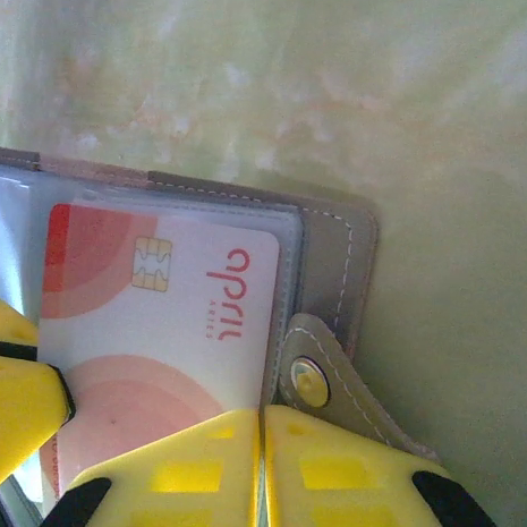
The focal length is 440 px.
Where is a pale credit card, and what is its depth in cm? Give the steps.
Position in the image: (158, 300)
Edges: (40, 346), (263, 371)
Size in the image = √((263 - 40)² + (371 - 346)²) = 224 px
Actual size ≈ 5.4 cm
Distance from the camera = focal length · actual size / size in the image = 440 · 5.4 / 224 = 10.6 cm
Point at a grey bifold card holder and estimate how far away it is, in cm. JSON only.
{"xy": [5, 193], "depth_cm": 12.1}
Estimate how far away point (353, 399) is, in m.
0.08
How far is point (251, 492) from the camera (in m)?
0.06
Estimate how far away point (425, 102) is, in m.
0.07
